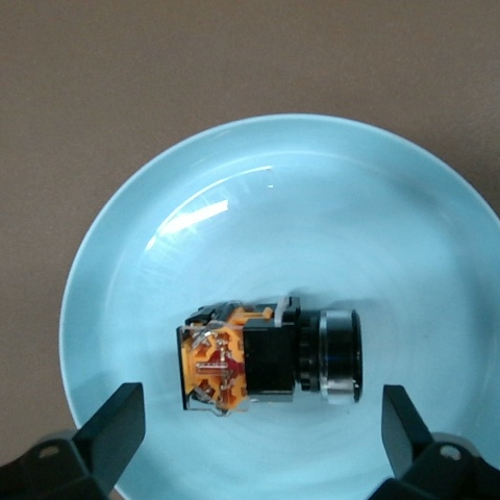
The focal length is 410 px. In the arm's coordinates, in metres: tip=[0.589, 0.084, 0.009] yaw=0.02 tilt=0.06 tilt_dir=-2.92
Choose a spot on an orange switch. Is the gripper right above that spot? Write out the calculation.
Orange switch: pixel (265, 359)
Going straight down, the gripper lands at: (266, 396)
Gap right in the image ≈ 0.004 m
Gap up in the image ≈ 0.027 m
Image right, in the arm's axes = (cos(yaw), sin(yaw)) = (cos(0.02), sin(0.02)) = (1.000, 0.020)
Image up, in the arm's axes = (-sin(yaw), cos(yaw)) = (-0.020, 1.000)
Move = gap right × image right + gap up × image up = 0.004 × (1.000, 0.020) + 0.027 × (-0.020, 1.000) = (0.003, 0.027) m
New position = tip + move = (0.589, 0.084) + (0.003, 0.027) = (0.592, 0.111) m
Length of the move = √(0.003² + 0.027²) = 0.027 m
Lined up (within 0.02 m)? 0.027 ≥ 0.02, so no
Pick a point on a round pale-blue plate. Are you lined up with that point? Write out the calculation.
Round pale-blue plate: pixel (431, 250)
Going straight down, the gripper lands at: (266, 396)
Gap right in the image ≈ 0.067 m
Gap up in the image ≈ 0.064 m
Image right, in the arm's axes = (cos(yaw), sin(yaw)) = (cos(0.02), sin(0.02)) = (1.000, 0.020)
Image up, in the arm's axes = (-sin(yaw), cos(yaw)) = (-0.020, 1.000)
Move = gap right × image right + gap up × image up = 0.067 × (1.000, 0.020) + 0.064 × (-0.020, 1.000) = (0.066, 0.065) m
New position = tip + move = (0.589, 0.084) + (0.066, 0.065) = (0.655, 0.149) m
Length of the move = √(0.066² + 0.065²) = 0.093 m
Lined up (within 0.02 m)? 0.093 ≥ 0.02, so no
